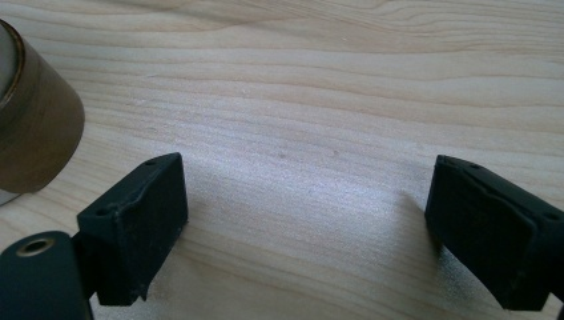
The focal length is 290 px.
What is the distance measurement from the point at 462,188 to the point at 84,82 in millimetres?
150

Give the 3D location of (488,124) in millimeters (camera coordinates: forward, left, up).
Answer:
(117, -85, 14)

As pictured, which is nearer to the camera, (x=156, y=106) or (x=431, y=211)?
(x=431, y=211)

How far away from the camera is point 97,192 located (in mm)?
104

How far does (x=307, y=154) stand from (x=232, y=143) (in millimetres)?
30

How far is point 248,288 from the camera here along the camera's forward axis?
9.0 cm

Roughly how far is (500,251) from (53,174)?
5.53 inches

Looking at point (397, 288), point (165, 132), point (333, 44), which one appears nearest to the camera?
point (397, 288)

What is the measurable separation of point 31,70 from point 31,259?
0.247 ft

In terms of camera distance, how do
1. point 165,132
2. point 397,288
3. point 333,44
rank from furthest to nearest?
point 333,44 > point 165,132 > point 397,288

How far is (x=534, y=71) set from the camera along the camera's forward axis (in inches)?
5.12

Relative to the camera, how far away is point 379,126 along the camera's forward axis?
117 mm

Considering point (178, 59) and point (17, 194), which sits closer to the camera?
point (17, 194)

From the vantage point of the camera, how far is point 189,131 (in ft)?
0.379

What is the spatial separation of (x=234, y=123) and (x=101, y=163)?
0.053 meters

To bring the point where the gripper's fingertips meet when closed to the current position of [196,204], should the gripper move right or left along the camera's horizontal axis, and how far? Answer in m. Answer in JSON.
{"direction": "left", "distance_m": 0.039}

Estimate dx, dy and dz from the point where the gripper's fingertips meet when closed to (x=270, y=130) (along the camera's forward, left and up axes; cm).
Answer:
(0.3, 1.3, 1.8)

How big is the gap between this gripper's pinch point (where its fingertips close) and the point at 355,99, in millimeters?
41

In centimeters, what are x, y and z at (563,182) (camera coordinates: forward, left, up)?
(10.6, -10.4, -0.8)

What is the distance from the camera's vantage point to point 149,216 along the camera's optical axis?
0.069m

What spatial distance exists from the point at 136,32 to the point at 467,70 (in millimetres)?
157

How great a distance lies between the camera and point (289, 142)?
4.46 inches

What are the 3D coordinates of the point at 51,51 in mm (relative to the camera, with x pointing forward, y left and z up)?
(135, 108, 51)

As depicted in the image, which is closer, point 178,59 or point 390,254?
point 390,254

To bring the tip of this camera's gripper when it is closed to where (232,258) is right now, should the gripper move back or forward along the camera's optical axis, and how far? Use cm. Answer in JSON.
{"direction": "back", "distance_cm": 1.8}

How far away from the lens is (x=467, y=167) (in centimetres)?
7.9

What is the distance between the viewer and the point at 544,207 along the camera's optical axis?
61 mm
